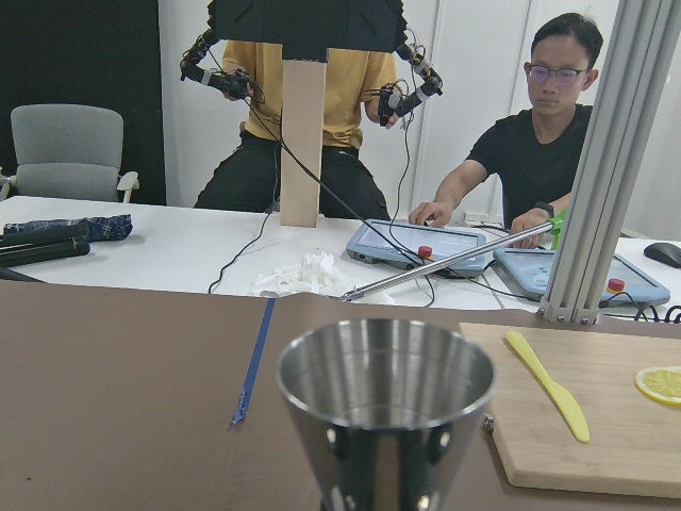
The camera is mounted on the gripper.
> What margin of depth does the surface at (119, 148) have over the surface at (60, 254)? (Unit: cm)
120.9
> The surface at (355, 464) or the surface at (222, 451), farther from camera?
surface at (222, 451)
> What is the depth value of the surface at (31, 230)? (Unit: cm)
95.9
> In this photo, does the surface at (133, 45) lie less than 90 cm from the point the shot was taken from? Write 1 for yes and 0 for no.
0
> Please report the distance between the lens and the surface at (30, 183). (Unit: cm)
212.4
